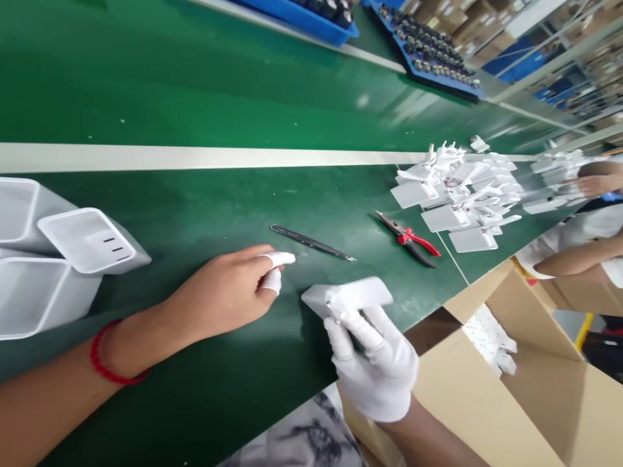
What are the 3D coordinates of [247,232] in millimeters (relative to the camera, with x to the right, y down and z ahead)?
(-76, -1, 236)

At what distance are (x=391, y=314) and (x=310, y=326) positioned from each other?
0.138 m

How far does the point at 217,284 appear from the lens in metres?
0.150

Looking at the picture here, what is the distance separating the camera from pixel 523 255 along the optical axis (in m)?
0.835

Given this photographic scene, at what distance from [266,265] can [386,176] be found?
1.157ft

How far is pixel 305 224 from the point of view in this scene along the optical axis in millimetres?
275

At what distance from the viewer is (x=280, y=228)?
0.841ft

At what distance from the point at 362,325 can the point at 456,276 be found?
0.300m

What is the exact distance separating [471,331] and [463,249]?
631mm

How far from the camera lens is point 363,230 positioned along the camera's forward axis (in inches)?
12.74

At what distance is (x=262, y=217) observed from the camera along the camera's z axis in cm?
25.1

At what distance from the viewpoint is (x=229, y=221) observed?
23.2cm

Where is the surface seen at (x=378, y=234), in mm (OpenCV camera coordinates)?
(107, 3, 333)

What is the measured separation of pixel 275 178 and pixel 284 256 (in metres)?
0.159

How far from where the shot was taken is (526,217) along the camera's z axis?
0.713 m

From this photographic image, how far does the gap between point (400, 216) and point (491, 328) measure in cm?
90.6

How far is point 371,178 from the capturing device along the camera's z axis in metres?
0.381

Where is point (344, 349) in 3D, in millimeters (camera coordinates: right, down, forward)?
(30, 145, 194)
